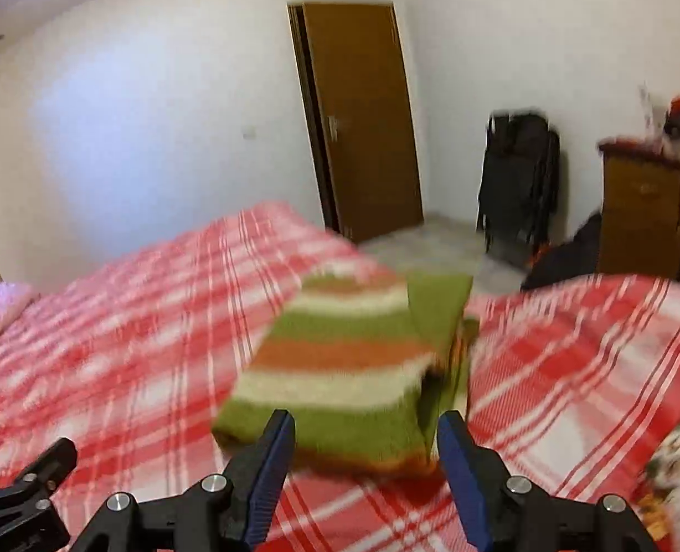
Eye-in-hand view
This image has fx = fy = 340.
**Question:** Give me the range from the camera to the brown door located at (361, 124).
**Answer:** The brown door located at (361, 124) sits about 243 cm away.

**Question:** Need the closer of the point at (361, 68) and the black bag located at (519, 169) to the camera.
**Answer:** The black bag located at (519, 169) is the nearer one.

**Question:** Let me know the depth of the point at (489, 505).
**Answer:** Roughly 6 cm.

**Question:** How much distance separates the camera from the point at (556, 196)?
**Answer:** Roughly 153 cm from the viewpoint.

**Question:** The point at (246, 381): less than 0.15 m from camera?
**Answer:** No.

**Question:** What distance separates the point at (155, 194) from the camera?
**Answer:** Roughly 211 cm from the viewpoint.

